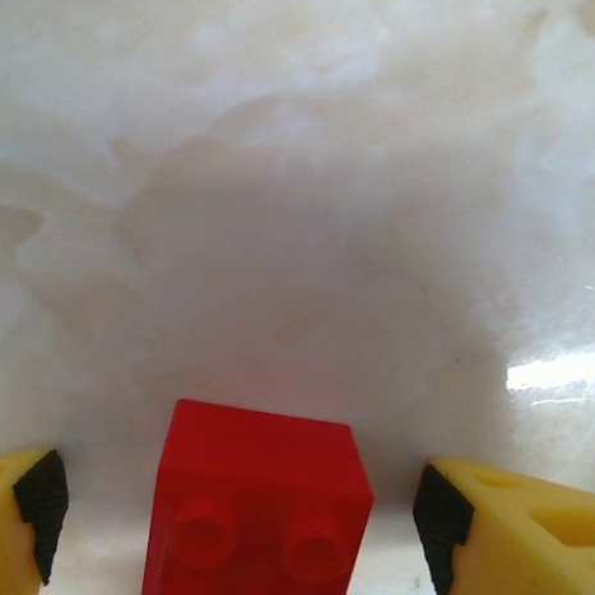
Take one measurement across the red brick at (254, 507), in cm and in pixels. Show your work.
Real size ≈ 3.1 cm
Opposite edges: (155, 495), (366, 522)
Apparent size = √((366 − 155)² + (522 − 495)²) = 213 px
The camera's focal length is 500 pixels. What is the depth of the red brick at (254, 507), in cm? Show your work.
Depth = focal length × real size / apparent size = 500 × 3.1 / 213 = 7.3 cm
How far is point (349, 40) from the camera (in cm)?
7.2
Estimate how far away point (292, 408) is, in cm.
8.9
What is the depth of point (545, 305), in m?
0.082
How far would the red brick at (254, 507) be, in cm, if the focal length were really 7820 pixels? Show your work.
Depth = focal length × real size / apparent size = 7820 × 3.1 / 213 = 113.8 cm
